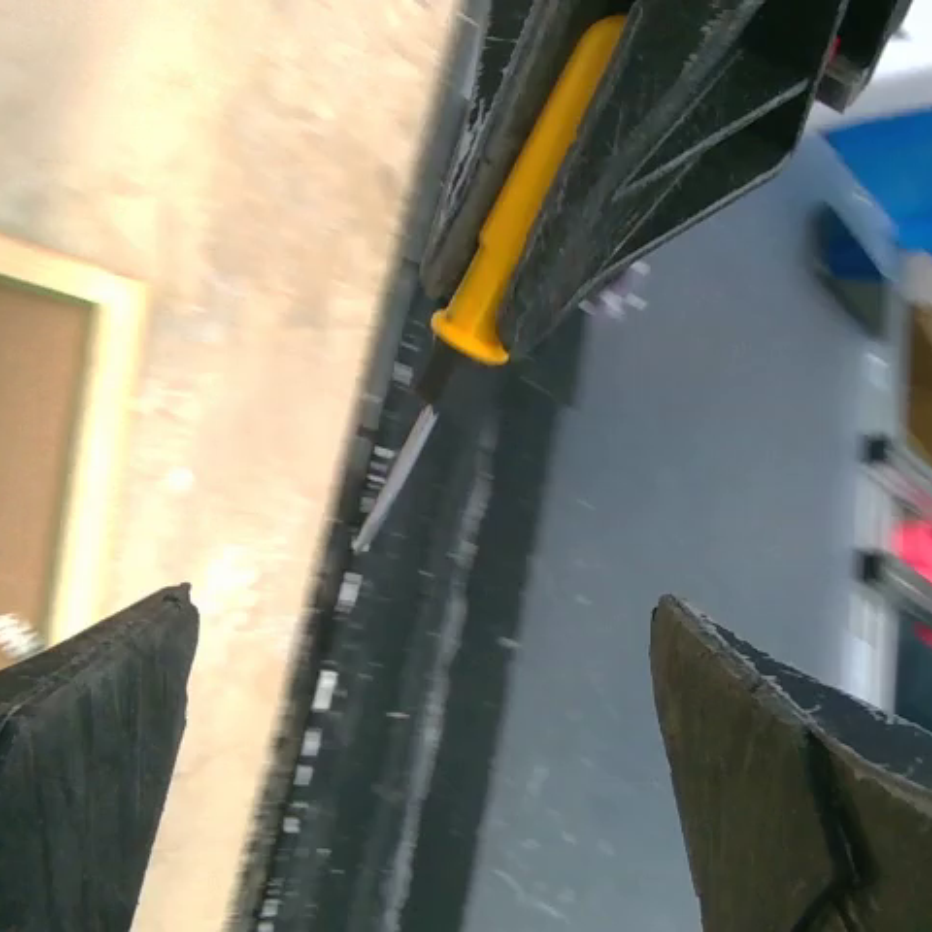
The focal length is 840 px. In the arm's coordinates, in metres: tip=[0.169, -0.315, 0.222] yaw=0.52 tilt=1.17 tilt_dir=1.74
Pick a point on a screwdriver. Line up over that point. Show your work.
Screwdriver: pixel (465, 325)
Where the gripper would land: (74, 624)
Error right in the picture ≈ 0.014 m
Error up in the picture ≈ 0.059 m
Picture right, in the arm's axes = (cos(yaw), sin(yaw)) = (cos(0.52), sin(0.52)) = (0.868, 0.497)
Picture up, in the arm's axes = (-sin(yaw), cos(yaw)) = (-0.497, 0.868)
Move = error right · picture right + error up · picture up = 0.014 · (0.868, 0.497) + 0.059 · (-0.497, 0.868) = (-0.017, 0.058) m
Goal = tip + move = (0.169, -0.315) + (-0.017, 0.058) = (0.152, -0.257) m
Distance to move = √((-0.017)² + 0.058²) = 0.060 m
Already lined up (within 0.02 m)? 0.060 ≥ 0.02, so no
